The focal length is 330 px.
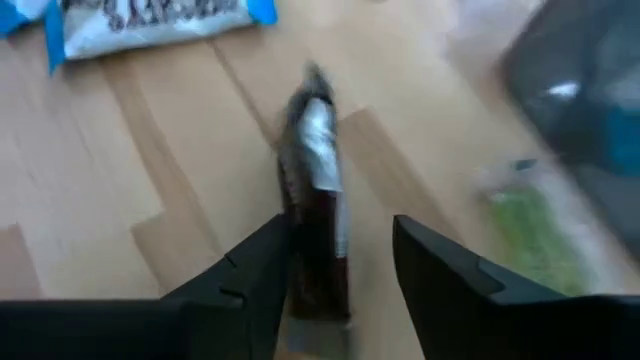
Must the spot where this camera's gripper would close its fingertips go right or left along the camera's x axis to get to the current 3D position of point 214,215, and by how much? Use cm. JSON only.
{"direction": "left", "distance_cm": 4.7}

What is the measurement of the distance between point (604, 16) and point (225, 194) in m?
0.155

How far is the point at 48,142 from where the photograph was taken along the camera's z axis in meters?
0.118

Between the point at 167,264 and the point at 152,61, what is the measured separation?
82mm

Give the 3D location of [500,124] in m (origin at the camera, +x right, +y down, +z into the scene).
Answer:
(0.076, -0.023, 0.136)

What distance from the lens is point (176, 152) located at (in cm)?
12.1

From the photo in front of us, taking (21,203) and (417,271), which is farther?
(21,203)

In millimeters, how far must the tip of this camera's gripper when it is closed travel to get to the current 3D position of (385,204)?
21

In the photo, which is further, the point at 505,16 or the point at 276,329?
the point at 505,16

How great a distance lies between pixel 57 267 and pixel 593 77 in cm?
19.3

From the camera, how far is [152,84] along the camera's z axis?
0.422ft

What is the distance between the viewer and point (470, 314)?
63 mm

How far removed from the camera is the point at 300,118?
10.1 centimetres

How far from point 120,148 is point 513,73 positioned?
160mm

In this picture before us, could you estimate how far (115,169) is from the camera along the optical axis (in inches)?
4.60

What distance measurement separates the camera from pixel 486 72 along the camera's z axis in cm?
14.4

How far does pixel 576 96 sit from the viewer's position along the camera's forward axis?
4.48 inches

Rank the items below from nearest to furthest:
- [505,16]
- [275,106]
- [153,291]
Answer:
[153,291] → [275,106] → [505,16]

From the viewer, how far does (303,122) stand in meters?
0.099

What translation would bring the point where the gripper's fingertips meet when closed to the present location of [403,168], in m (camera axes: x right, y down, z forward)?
(0.022, -0.022, 0.017)

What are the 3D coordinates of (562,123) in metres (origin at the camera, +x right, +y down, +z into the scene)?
(0.093, -0.021, 0.122)

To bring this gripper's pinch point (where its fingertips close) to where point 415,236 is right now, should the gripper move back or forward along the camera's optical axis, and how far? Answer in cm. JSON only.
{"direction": "back", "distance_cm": 2.2}

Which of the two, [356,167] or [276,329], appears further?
[356,167]

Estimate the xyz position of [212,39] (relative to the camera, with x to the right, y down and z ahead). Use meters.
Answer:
(-0.045, -0.059, 0.137)

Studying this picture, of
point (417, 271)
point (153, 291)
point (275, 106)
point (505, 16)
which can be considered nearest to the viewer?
point (417, 271)

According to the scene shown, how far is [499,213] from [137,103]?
0.144m

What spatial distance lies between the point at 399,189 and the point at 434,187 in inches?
0.55
